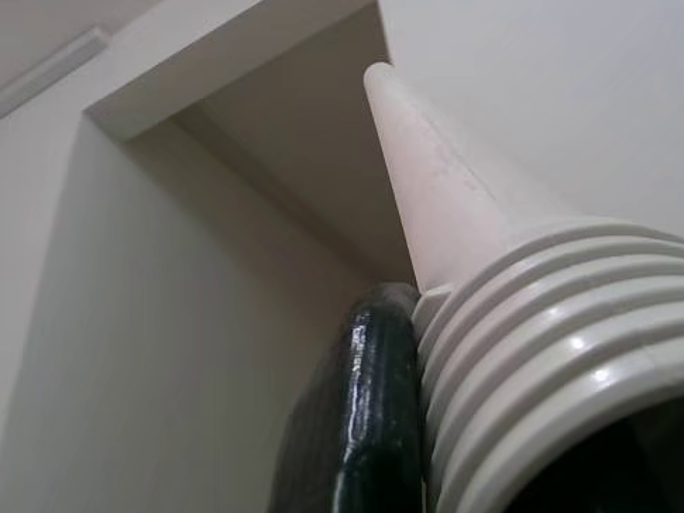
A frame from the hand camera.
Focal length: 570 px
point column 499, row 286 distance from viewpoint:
6 centimetres
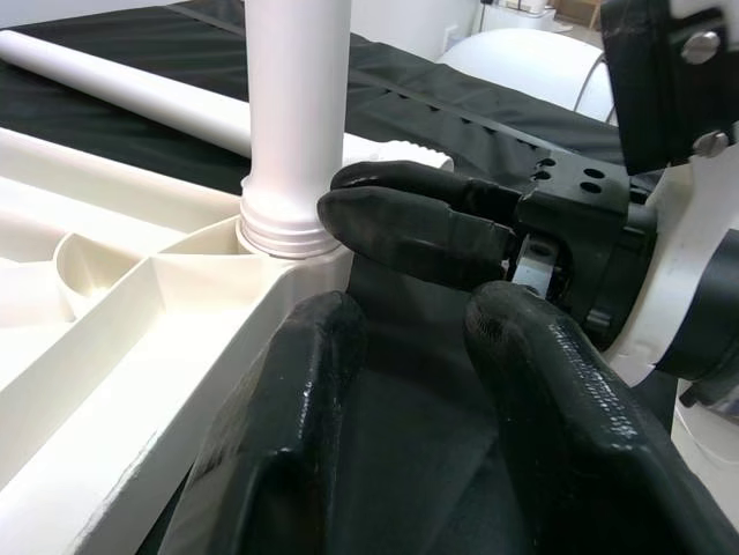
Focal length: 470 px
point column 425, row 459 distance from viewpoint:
17 centimetres
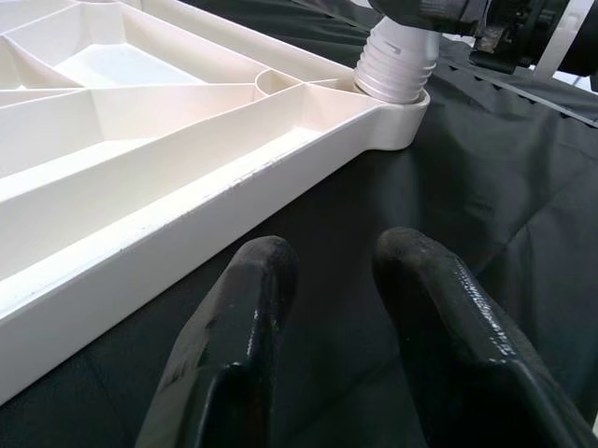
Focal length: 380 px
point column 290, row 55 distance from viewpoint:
29 centimetres
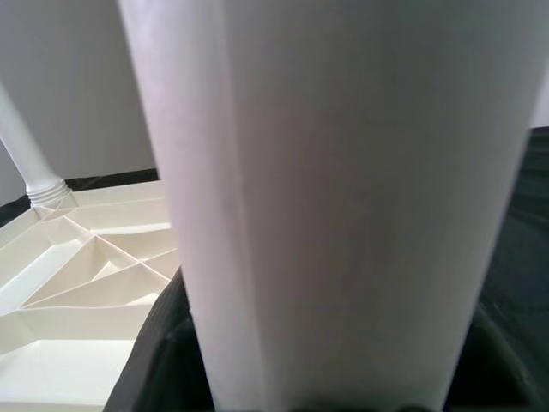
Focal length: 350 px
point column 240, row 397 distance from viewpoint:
6 centimetres
